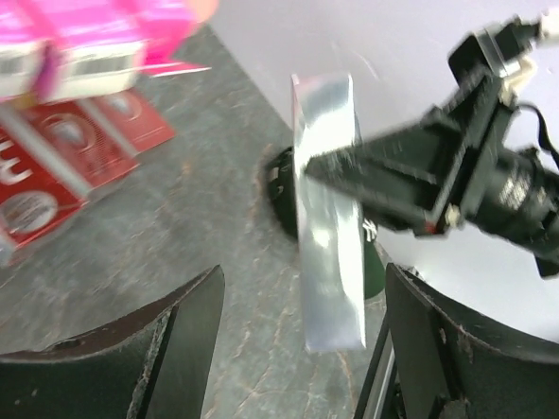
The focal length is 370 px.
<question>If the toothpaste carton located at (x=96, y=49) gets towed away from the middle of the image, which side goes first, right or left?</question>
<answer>Left</answer>
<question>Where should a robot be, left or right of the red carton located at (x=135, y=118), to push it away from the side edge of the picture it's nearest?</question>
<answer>Left</answer>
